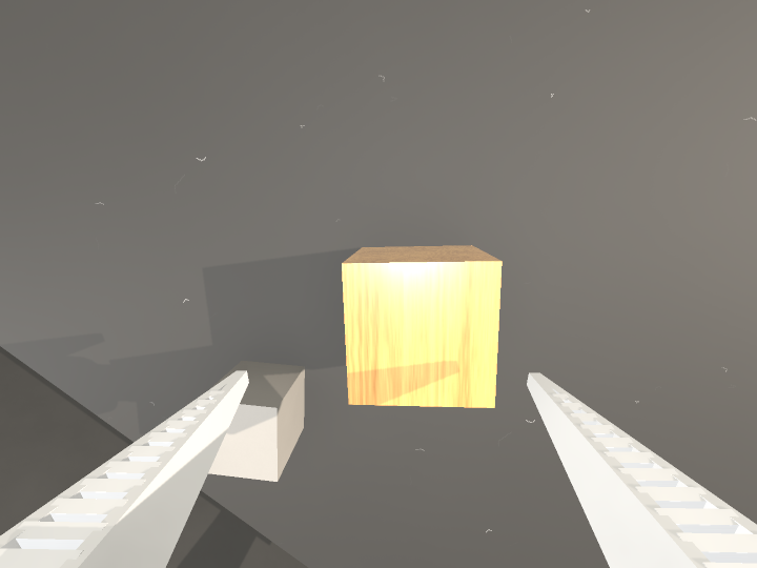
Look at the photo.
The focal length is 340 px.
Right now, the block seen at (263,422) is 8 cm from the gripper tips.
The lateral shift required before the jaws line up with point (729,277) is 18 cm to the right.
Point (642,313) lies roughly 15 cm from the fingertips.
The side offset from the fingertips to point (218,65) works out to 9 cm to the left.
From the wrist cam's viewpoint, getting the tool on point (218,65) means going up.
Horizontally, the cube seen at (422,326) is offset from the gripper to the right.
